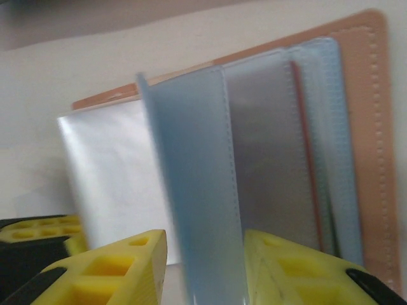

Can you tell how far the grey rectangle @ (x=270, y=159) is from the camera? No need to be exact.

10 centimetres

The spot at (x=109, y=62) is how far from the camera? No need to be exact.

14 centimetres

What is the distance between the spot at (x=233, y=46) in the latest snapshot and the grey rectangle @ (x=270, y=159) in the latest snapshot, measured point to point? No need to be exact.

5 centimetres

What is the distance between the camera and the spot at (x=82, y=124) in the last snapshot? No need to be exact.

13 centimetres

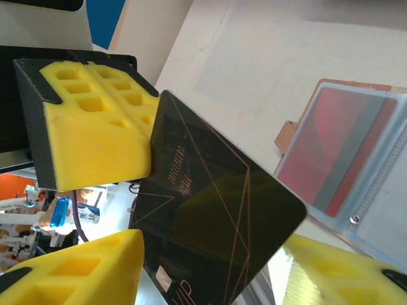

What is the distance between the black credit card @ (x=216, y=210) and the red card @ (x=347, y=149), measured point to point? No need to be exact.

13 centimetres

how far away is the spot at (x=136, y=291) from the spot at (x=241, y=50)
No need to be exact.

32 centimetres

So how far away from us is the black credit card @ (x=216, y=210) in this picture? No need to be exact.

7 centimetres

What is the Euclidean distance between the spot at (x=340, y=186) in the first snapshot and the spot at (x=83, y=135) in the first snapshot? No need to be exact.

12 centimetres

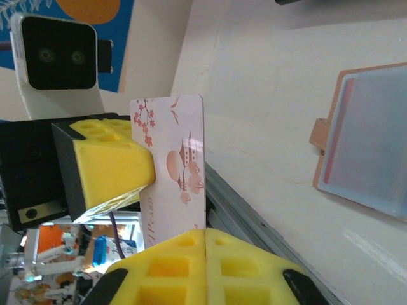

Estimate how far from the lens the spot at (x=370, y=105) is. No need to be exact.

18 centimetres

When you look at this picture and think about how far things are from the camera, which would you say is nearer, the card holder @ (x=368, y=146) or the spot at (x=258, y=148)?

the card holder @ (x=368, y=146)

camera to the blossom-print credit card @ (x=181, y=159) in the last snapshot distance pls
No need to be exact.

10 centimetres

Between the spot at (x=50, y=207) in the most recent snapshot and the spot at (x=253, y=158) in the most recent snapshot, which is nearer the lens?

the spot at (x=50, y=207) in the most recent snapshot

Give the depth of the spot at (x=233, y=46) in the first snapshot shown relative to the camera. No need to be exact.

10 centimetres

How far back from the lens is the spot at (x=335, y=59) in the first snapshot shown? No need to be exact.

8 centimetres

